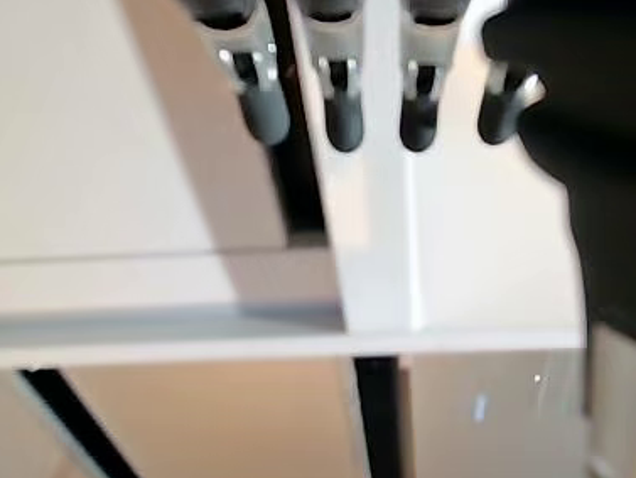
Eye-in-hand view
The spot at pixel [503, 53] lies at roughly 3 inches from the camera.
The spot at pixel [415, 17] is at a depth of 5 inches.
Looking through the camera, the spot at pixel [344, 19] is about 6 inches away.
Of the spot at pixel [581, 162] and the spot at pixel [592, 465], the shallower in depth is the spot at pixel [581, 162].
